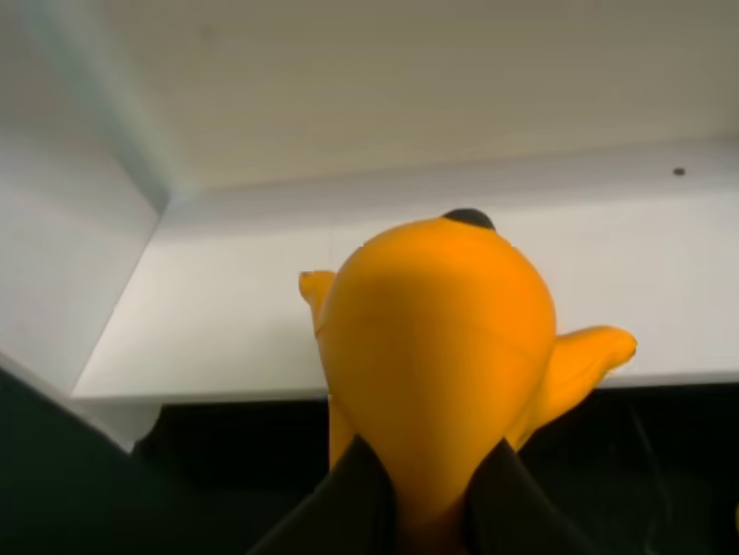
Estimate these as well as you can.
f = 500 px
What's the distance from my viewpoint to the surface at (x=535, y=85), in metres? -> 0.34 m
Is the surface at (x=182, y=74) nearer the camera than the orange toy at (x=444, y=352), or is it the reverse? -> the orange toy at (x=444, y=352)
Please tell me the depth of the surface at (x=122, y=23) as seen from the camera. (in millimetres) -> 340 mm
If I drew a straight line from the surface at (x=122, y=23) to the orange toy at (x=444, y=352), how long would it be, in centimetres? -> 36 cm
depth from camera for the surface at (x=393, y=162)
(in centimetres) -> 41 cm
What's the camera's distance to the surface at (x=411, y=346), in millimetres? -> 77 mm
